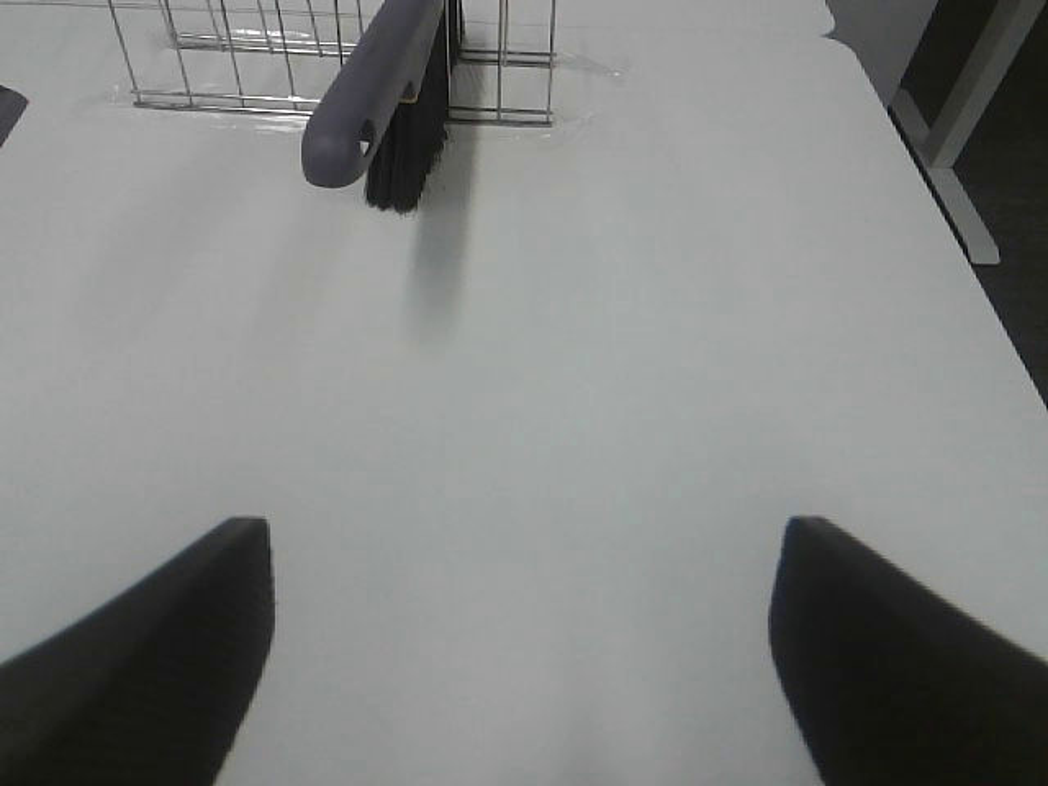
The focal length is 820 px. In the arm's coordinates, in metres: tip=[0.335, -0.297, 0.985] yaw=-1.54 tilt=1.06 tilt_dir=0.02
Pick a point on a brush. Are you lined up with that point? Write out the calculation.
Brush: pixel (377, 123)
Spot straight below the gripper: below the picture
Offset right in the picture ≈ -0.065 m
Offset up in the picture ≈ 0.298 m
Picture right, in the arm's axes = (cos(yaw), sin(yaw)) = (cos(-1.54), sin(-1.54)) = (0.031, -1.000)
Picture up, in the arm's axes = (-sin(yaw), cos(yaw)) = (1.000, 0.031)
Move = offset right × picture right + offset up × picture up = -0.065 × (0.031, -1.000) + 0.298 × (1.000, 0.031) = (0.296, 0.074) m
Goal = tip + move = (0.335, -0.297) + (0.296, 0.074) = (0.631, -0.223) m
Distance to move = √(0.296² + 0.074²) = 0.305 m
Lined up (within 0.02 m)? 0.305 ≥ 0.02, so no
